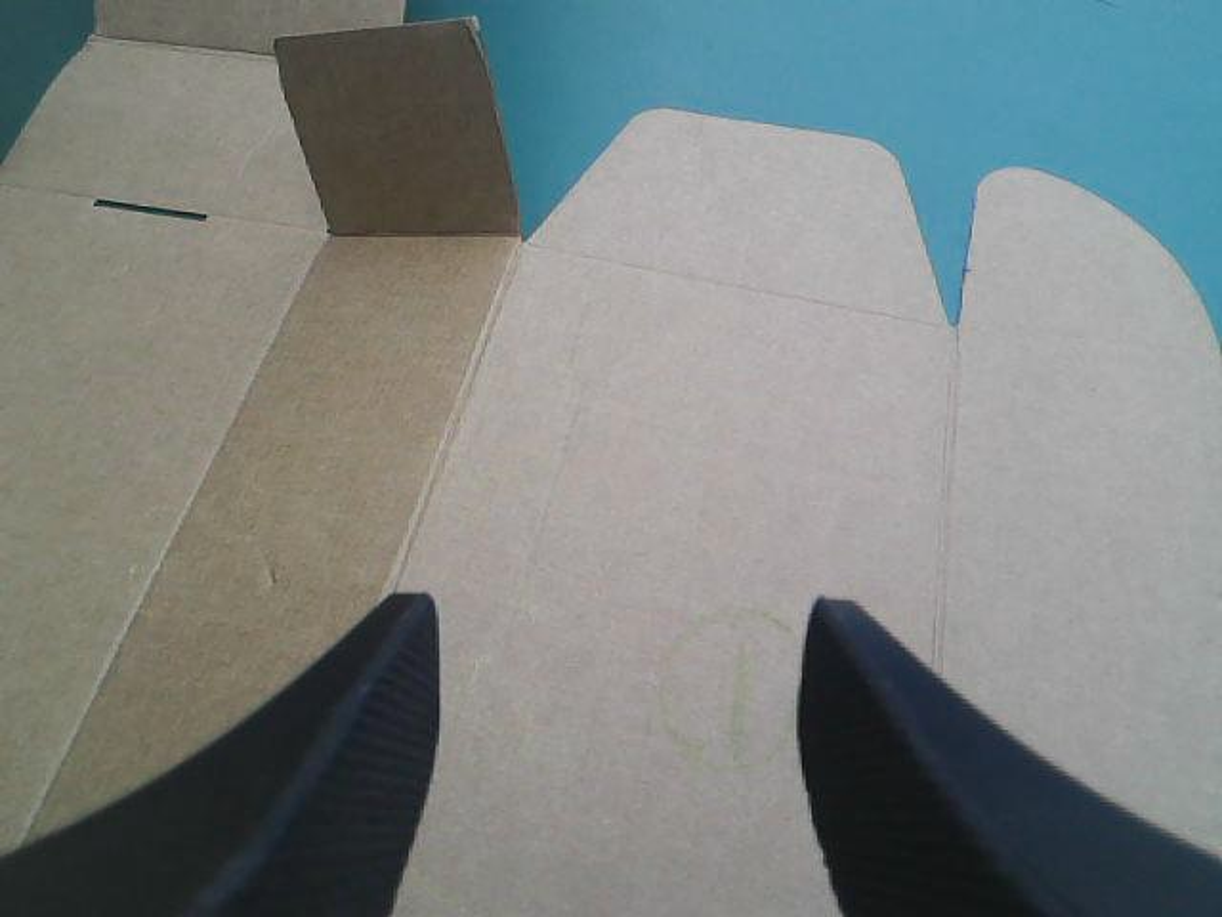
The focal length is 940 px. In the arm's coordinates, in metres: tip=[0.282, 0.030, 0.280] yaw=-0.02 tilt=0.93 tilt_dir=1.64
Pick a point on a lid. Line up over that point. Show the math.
Lid: pixel (726, 440)
Going straight down, the gripper lands at: (681, 864)
Offset right in the image ≈ 0.021 m
Offset up in the image ≈ 0.147 m
Image right, in the arm's axes = (cos(yaw), sin(yaw)) = (cos(-0.02), sin(-0.02)) = (1.000, -0.020)
Image up, in the arm's axes = (-sin(yaw), cos(yaw)) = (0.020, 1.000)
Move = offset right * image right + offset up * image up = 0.021 * (1.000, -0.020) + 0.147 * (0.020, 1.000) = (0.024, 0.147) m
New position = tip + move = (0.282, 0.030) + (0.024, 0.147) = (0.306, 0.177) m
Length of the move = sqrt(0.024^2 + 0.147^2) = 0.149 m
Lined up before moving (within 0.02 m)? 0.149 >= 0.02, so no
